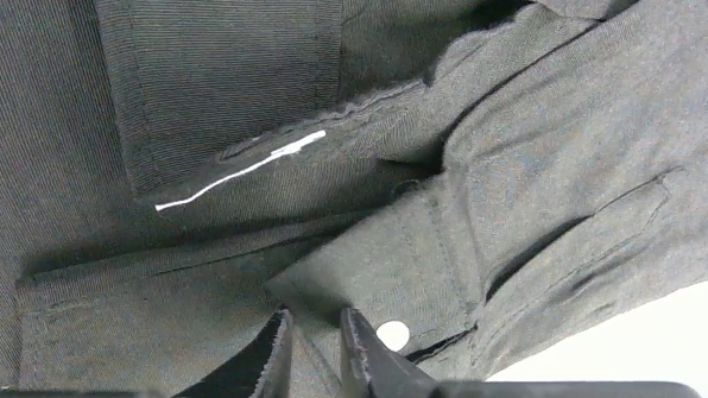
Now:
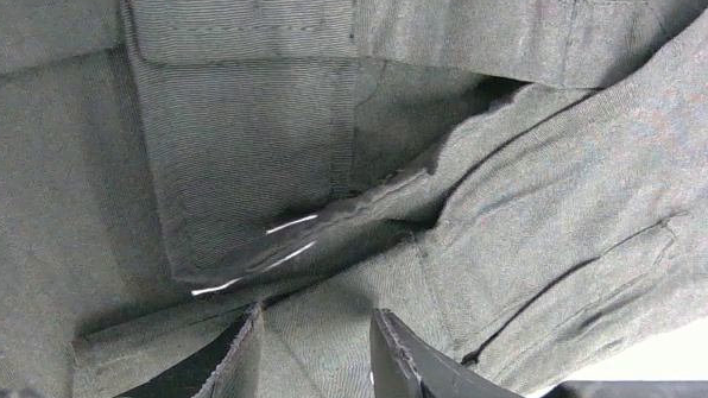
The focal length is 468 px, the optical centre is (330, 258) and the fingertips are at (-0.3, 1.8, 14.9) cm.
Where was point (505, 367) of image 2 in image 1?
[497, 330]
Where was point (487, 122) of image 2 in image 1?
[485, 49]
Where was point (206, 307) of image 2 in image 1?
[177, 255]
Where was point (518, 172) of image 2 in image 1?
[515, 116]
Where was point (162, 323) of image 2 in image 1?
[123, 269]
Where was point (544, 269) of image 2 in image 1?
[537, 225]
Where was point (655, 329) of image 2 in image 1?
[646, 293]
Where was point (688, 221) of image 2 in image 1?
[683, 178]
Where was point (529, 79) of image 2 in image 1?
out of view
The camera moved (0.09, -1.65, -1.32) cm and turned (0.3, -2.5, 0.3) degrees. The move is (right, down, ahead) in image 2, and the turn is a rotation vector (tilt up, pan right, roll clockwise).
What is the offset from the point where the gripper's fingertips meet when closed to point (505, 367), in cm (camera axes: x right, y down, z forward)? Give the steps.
In image 1: (497, 330)
Lens distortion: small
Corrected for the turn = (497, 330) rotated by (-0.3, 2.5, -0.3) degrees = (521, 333)
Shift in y = 333 - 367 = -34 px
Pixels from centre = 333 - 258 = 75 px
Depth = (focal length * move down - pixels from centre * move ahead) / shift = (468 * (-1.65) - 75 * (-1.32)) / (-34) = (-772.2 - (-99)) / (-34) = -673.2 / (-34) = 19.8 cm
Right of the camera = (x - centre x) * depth / focal length = (505 - 330) * 19.8 / 468 = 7.4 cm
Down from the camera = (y - centre y) * depth / focal length = (367 - 258) * 19.8 / 468 = 4.6 cm
From the fingertips = (right, down, depth) - fingertips = (7.4, 4.6, 19.8) - (-0.3, 1.8, 14.9) = (7.7, 2.8, 4.9) cm
Between the fingers? no
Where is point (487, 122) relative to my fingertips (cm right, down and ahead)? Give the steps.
In image 1: (485, 49)
Lens distortion: small
Corrected for the turn = (485, 49) rotated by (-0.3, 2.5, -0.3) degrees = (506, 48)
Shift in y = 48 - 122 = -74 px
Pixels from centre = 48 - 258 = -210 px
Depth = (focal length * move down - pixels from centre * move ahead) / shift = (468 * (-1.65) - (-210) * (-1.32)) / (-74) = (-772.2 - 277.2) / (-74) = -1049.4 / (-74) = 14.2 cm
Right of the camera = (x - centre x) * depth / focal length = (487 - 330) * 14.2 / 468 = 4.8 cm
Down from the camera = (y - centre y) * depth / focal length = (122 - 258) * 14.2 / 468 = -4.1 cm
From the fingertips = (right, down, depth) - fingertips = (4.8, -4.1, 14.2) - (-0.3, 1.8, 14.9) = (5.1, -5.9, -0.7) cm
Between the fingers? no
